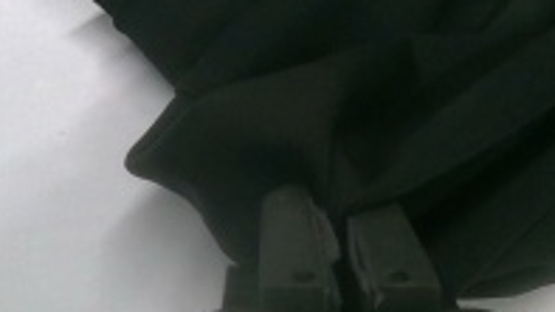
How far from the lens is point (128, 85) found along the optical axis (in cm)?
18.0

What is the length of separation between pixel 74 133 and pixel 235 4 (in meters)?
0.057

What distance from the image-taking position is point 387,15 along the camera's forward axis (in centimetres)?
17.8

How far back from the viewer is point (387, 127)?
0.450 feet

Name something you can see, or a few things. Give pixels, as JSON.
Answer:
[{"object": "black fabric", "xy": [454, 99]}]

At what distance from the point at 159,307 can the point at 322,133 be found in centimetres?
6.6

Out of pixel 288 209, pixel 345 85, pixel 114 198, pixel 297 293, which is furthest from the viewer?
pixel 114 198

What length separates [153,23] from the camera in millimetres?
175

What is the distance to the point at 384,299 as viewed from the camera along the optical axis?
0.076 metres

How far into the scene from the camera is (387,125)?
0.138 meters

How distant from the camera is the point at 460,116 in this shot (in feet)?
0.459

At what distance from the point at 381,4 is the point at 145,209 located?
0.289ft

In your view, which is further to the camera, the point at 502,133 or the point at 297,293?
the point at 502,133

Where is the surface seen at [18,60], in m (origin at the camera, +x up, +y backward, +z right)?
(0.027, -0.173, -0.073)

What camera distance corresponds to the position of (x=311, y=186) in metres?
0.111

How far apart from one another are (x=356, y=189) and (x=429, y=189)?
2.4 cm

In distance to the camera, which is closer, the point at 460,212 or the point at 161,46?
the point at 460,212

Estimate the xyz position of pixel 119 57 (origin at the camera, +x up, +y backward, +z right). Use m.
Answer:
(0.029, -0.184, -0.047)
